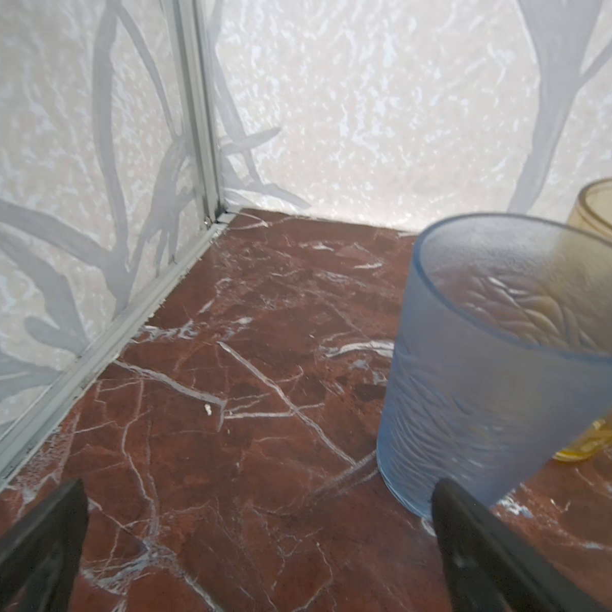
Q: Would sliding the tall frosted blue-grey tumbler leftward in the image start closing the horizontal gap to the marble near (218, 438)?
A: yes
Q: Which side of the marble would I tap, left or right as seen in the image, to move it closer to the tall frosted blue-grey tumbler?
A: left
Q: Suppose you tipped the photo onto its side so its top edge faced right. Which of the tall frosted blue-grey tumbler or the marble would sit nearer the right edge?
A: the tall frosted blue-grey tumbler
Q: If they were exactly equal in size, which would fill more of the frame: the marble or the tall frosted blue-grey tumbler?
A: the tall frosted blue-grey tumbler
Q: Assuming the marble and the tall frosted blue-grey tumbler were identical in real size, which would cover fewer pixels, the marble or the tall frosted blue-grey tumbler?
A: the marble
